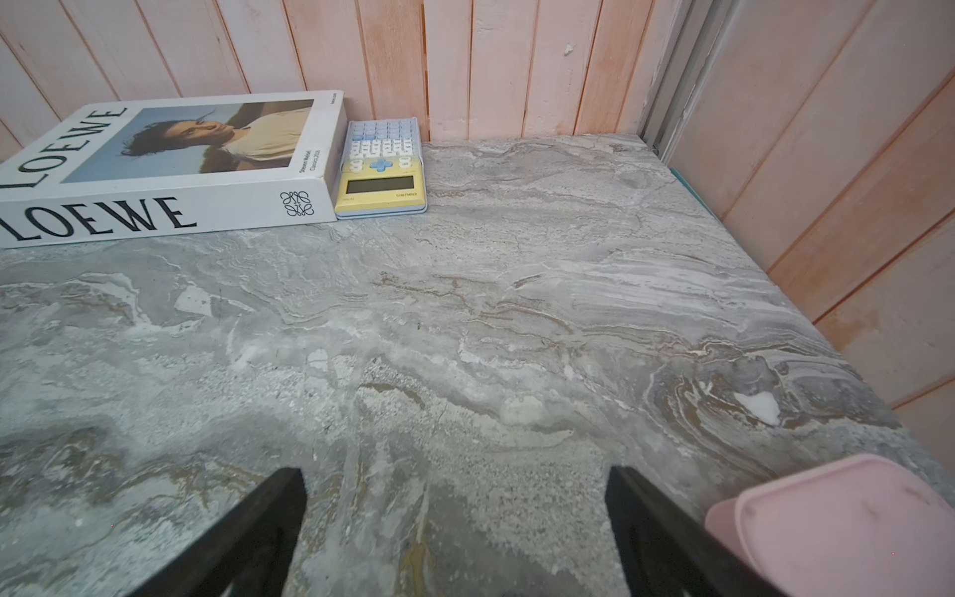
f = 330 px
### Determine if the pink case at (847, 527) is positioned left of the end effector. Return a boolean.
false

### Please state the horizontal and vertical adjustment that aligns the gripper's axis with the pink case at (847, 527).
right by 5.7 inches and down by 1.6 inches

